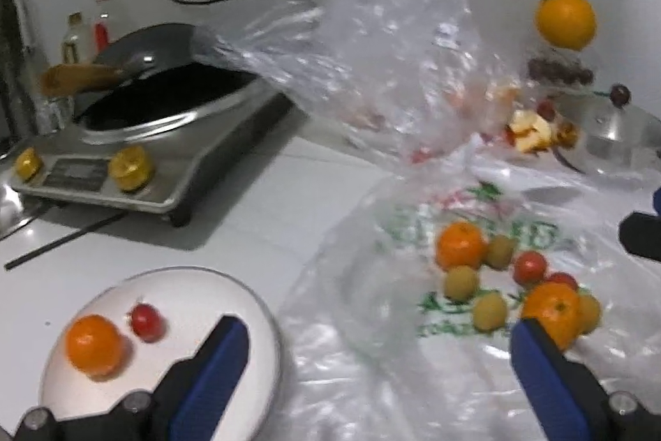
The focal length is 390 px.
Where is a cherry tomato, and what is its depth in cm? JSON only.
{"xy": [146, 321], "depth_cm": 23.4}
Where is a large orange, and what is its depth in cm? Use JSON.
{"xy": [554, 304], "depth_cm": 22.4}
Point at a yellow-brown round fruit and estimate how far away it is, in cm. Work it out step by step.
Position in the image: (490, 313)
Opposite edges: (490, 291), (490, 332)
Size in pixels = 332 - 291 = 41 px
Real size: about 2.8 cm
Depth = focal length * real size / size in pixels = 390 * 2.8 / 41 = 26.6 cm
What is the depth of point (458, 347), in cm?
24.9
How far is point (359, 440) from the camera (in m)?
0.195
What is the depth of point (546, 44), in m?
0.545
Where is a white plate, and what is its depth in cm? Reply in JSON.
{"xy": [192, 298], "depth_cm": 26.3}
